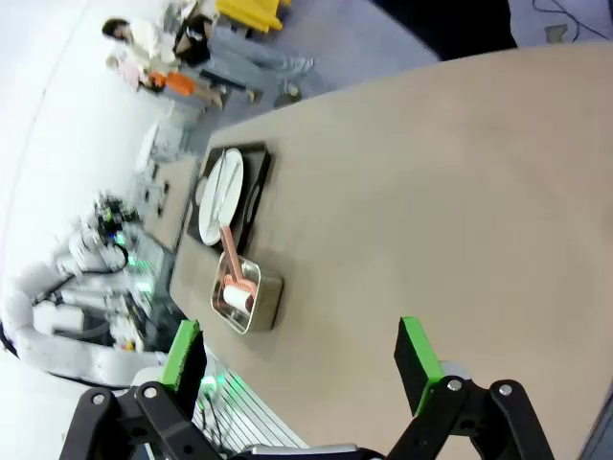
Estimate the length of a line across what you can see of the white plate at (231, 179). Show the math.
Actual size: about 25.9 cm
Edge pixels: (206, 243), (235, 149)
Apparent size = sqrt((235 - 206)^2 + (243 - 149)^2) = 98 px
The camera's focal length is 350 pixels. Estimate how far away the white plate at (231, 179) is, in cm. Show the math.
Depth = focal length * actual size / apparent size = 350 * 25.9 / 98 = 92.5 cm
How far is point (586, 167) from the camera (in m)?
0.26
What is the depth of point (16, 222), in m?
3.29
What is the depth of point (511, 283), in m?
0.30
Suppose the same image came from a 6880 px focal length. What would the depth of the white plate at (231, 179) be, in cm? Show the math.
Depth = focal length * actual size / apparent size = 6880 * 25.9 / 98 = 1818.3 cm
